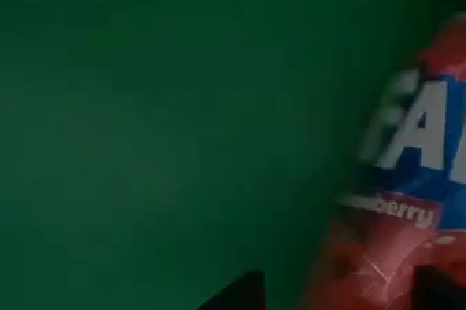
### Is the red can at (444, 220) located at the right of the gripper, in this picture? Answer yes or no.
yes

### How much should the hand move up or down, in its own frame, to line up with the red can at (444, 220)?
13 mm up

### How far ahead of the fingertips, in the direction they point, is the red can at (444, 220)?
11 mm

